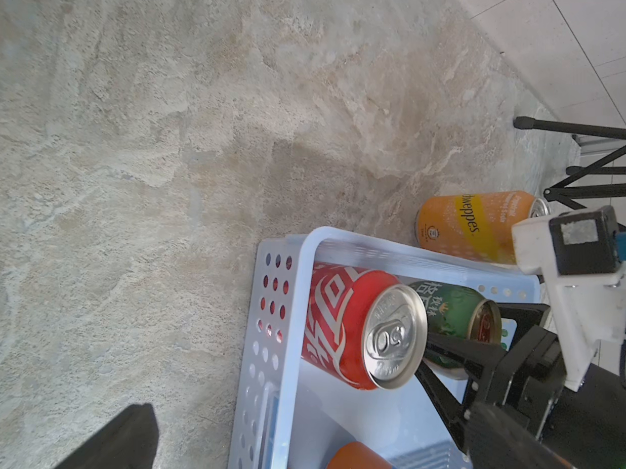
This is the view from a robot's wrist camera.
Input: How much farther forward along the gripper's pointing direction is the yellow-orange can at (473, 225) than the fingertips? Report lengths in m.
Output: Approx. 0.22 meters
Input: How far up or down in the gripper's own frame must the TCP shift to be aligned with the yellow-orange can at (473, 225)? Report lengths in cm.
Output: Down by 6 centimeters
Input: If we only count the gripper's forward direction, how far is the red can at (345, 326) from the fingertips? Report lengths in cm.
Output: Approx. 7 centimeters
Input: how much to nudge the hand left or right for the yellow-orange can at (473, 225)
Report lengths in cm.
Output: Right by 15 centimeters
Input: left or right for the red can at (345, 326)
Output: Right
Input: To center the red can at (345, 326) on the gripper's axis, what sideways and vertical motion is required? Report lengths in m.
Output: Right by 0.02 meters, then down by 0.04 meters
